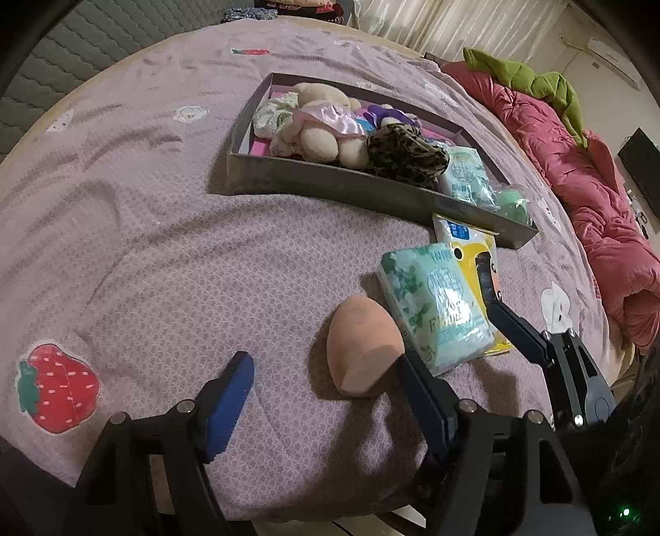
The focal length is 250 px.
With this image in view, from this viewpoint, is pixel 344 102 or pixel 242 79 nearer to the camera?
pixel 344 102

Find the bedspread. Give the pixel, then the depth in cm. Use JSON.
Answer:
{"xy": [165, 256], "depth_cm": 12.2}

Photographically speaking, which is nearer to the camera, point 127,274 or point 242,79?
point 127,274

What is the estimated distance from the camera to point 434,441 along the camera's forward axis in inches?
2.72

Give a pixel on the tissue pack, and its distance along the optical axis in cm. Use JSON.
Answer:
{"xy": [437, 309], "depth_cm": 12.9}

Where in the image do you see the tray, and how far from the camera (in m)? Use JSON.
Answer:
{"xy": [330, 182], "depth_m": 0.151}

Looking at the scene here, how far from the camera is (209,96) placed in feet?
0.692

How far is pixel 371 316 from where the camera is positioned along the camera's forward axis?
0.397ft

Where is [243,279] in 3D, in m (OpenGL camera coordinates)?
(-0.046, 0.005, -0.134)

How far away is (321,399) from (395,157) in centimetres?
15.4

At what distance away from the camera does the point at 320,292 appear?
5.72 inches

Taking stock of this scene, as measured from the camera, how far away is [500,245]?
0.221 meters

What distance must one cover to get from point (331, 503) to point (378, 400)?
0.064 m

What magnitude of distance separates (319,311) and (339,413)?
0.056 metres

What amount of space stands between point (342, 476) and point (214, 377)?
83 mm

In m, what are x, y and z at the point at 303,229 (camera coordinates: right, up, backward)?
(-0.015, 0.037, -0.157)

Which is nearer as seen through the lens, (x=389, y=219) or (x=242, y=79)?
(x=389, y=219)

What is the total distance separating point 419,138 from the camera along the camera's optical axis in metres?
0.128

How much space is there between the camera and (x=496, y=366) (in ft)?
0.511

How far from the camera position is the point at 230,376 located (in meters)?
0.092
